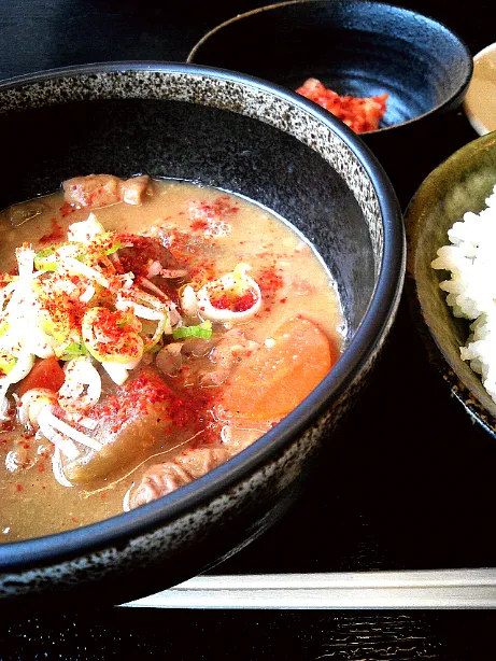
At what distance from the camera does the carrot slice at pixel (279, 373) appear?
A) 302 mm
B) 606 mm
A

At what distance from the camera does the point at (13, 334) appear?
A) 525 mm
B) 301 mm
B

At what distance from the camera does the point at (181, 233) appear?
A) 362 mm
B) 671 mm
A

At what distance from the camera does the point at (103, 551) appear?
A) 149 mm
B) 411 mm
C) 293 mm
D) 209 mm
D

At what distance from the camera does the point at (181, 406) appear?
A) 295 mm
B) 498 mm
A

